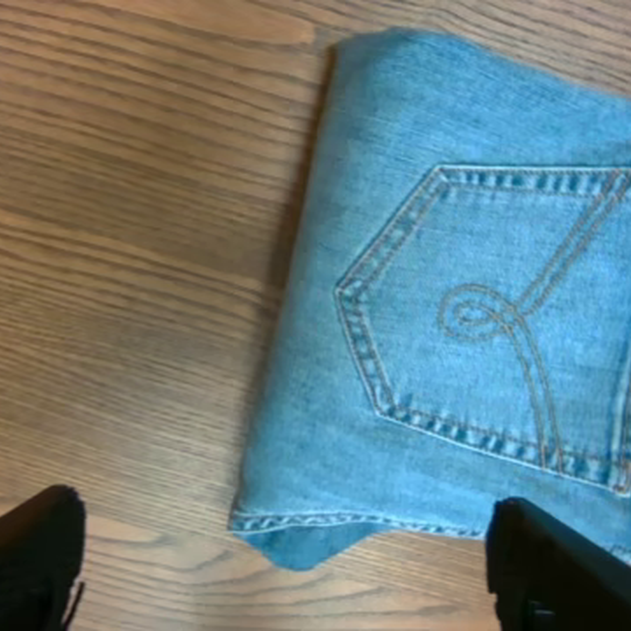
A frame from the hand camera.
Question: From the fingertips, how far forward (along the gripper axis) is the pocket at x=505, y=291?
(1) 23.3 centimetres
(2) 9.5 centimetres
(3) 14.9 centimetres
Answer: 3

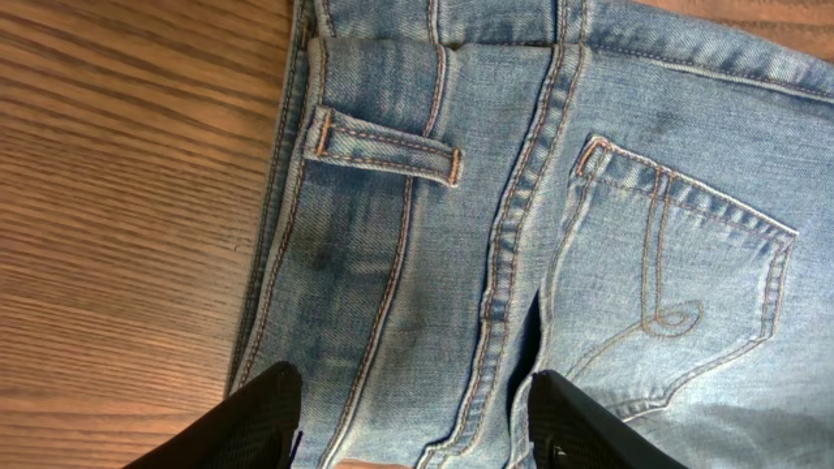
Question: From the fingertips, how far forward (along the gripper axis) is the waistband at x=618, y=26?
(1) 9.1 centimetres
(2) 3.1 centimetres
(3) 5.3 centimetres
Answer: 1

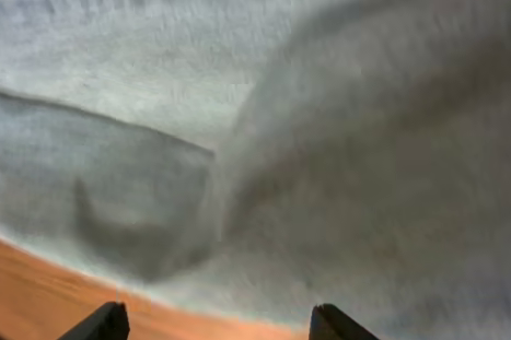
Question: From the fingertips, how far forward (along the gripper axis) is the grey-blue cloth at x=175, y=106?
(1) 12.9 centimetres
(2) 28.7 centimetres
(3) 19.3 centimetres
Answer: 1

